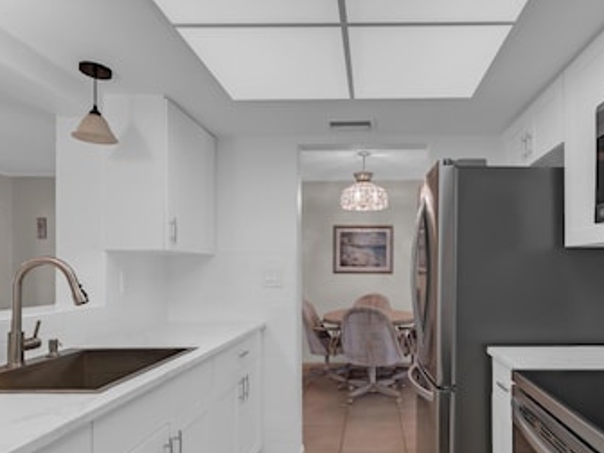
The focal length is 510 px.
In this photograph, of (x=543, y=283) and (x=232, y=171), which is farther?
(x=232, y=171)

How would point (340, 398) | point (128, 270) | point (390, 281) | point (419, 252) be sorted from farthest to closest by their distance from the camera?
1. point (390, 281)
2. point (340, 398)
3. point (128, 270)
4. point (419, 252)

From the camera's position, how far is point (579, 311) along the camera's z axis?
208 centimetres

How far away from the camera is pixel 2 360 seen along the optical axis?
1.95 m

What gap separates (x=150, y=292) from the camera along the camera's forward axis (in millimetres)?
3232

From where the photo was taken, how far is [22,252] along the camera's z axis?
2.80 meters

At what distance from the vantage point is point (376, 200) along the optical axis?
5082 millimetres

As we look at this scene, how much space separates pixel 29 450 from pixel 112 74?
1820 mm

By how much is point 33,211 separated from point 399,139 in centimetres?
213

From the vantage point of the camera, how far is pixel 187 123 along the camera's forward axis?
9.97 feet

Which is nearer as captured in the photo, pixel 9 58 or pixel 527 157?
pixel 9 58

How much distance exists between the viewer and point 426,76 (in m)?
2.14

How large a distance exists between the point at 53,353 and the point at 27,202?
1.12 m

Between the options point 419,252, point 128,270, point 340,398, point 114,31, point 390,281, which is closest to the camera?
point 114,31

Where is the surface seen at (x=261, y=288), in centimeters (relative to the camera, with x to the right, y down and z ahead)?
(-24, 42, 341)

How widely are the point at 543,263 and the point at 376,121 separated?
133 centimetres

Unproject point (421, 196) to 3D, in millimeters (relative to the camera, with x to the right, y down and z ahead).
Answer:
(616, -145, 2557)

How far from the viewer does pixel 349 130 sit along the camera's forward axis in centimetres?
321

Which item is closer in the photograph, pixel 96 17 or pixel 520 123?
pixel 96 17

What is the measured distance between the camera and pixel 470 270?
216cm

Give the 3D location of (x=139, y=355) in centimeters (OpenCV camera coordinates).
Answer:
(-67, 55, 224)

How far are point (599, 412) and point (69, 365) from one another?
1.93m

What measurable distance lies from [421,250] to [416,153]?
267 cm
